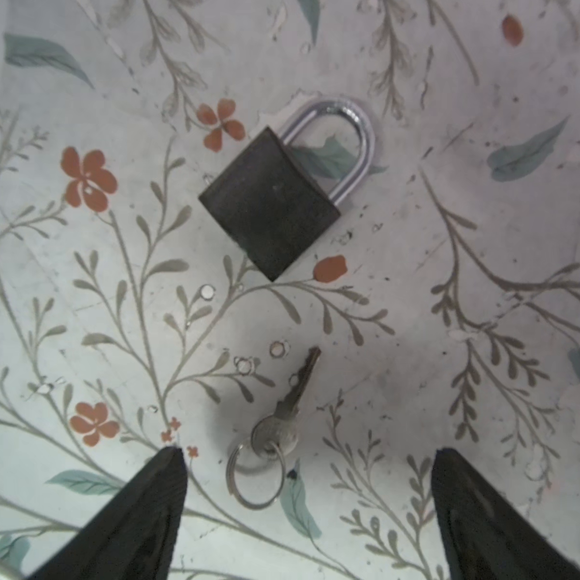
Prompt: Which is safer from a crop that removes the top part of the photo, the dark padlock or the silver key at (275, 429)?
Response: The silver key

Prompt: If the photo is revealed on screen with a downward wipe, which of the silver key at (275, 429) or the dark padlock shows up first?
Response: The dark padlock

